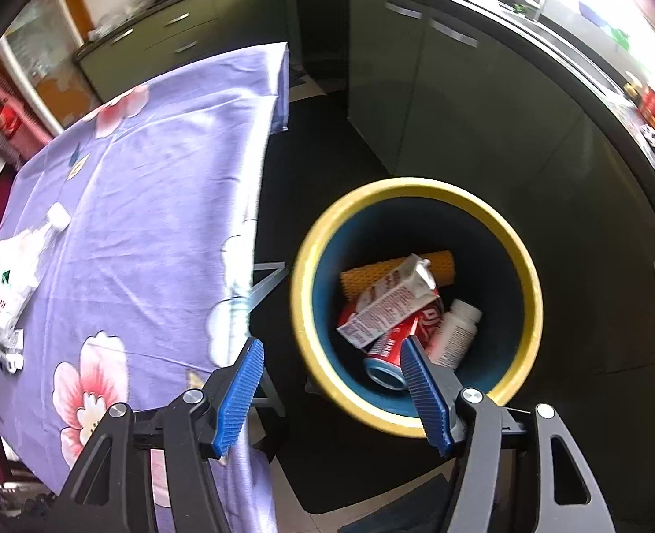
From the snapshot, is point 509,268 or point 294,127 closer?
point 509,268

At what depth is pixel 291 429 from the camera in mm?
745

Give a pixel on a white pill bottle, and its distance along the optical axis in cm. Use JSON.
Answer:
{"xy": [457, 332], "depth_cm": 27.7}

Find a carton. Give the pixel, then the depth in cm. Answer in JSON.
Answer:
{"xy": [388, 303], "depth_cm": 27.7}

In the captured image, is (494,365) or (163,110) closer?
(494,365)

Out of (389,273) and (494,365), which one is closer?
(494,365)

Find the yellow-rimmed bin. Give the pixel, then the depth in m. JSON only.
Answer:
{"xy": [525, 268], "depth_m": 0.215}

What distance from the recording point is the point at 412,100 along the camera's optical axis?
0.632m

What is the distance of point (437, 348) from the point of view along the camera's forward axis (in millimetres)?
282

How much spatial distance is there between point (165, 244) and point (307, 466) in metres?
0.833

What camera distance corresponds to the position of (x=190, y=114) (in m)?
0.247

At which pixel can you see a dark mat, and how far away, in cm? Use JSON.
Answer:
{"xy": [322, 162], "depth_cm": 108.0}

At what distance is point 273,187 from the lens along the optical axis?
105.1cm

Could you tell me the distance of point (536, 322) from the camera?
193 millimetres

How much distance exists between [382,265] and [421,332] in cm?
9.2

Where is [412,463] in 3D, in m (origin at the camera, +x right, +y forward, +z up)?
(0.279, 0.681, -0.635)

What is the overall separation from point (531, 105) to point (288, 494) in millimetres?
1187

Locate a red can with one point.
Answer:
[397,343]

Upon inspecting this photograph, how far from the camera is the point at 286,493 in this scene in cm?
65.7

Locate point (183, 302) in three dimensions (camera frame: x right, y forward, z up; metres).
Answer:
(-0.099, 0.166, -0.024)

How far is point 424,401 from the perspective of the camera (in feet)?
0.267
